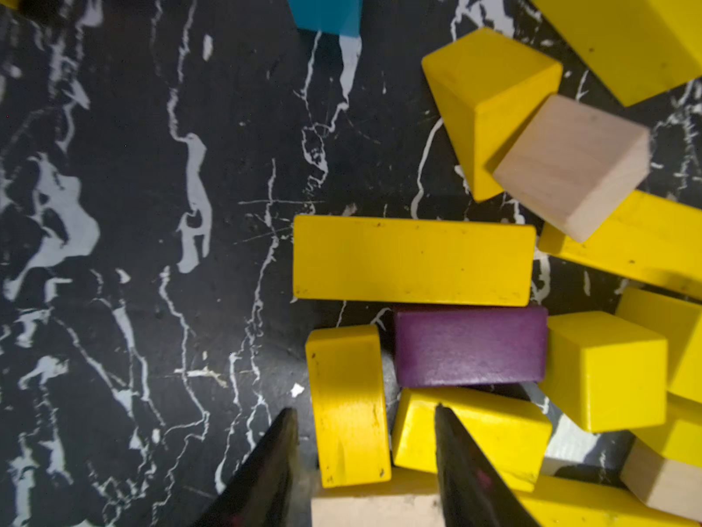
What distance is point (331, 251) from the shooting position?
0.11 metres

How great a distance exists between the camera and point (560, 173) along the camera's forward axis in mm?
83

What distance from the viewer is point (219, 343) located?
13.1 cm

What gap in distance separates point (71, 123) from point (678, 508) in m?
0.29

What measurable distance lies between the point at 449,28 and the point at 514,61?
0.03 m

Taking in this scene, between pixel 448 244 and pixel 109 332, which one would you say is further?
pixel 109 332

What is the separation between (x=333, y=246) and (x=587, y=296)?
11.1 centimetres

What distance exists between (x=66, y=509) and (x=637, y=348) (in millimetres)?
244

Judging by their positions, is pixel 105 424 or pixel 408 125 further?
pixel 105 424

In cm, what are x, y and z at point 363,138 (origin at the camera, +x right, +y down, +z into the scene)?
(0.5, -4.7, 11.6)

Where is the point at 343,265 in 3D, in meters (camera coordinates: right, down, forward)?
(-0.003, 0.001, 0.109)

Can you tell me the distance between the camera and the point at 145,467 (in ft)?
0.46

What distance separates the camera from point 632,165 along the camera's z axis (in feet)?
0.25

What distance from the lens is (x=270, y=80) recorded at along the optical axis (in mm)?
115

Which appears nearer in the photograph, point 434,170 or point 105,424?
point 434,170

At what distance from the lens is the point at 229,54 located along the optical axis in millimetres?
114

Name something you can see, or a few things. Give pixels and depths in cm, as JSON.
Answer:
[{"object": "short yellow block", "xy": [348, 401], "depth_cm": 11.7}]

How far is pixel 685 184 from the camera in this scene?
11.3cm
